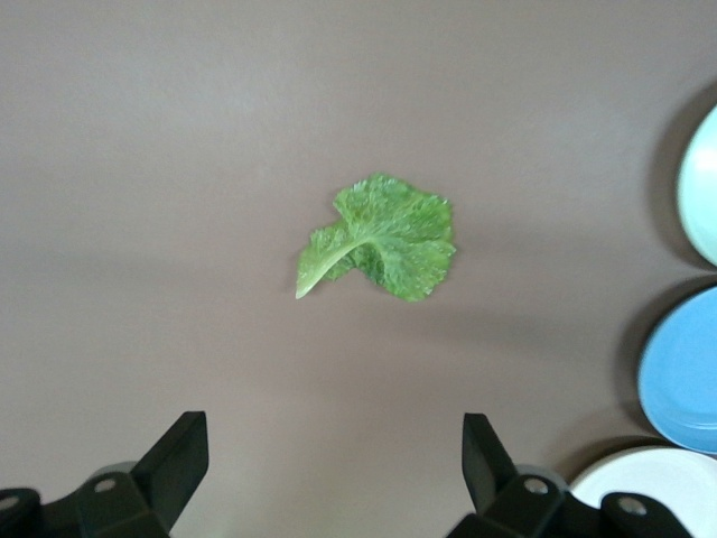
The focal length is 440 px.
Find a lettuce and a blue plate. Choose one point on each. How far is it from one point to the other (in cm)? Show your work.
Lettuce: at (392, 234), depth ≈ 43.4 cm
Blue plate: at (678, 367), depth ≈ 46.5 cm
Gap across the image ≈ 34.2 cm
Depth gap = 46.5 − 43.4 = 3.1 cm
Straight-line distance = √(gap across the image² + depth gap²) = √(34.2² + 3.1²) = 34.3 cm
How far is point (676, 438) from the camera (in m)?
0.477
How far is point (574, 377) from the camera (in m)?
0.481
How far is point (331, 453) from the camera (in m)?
0.514
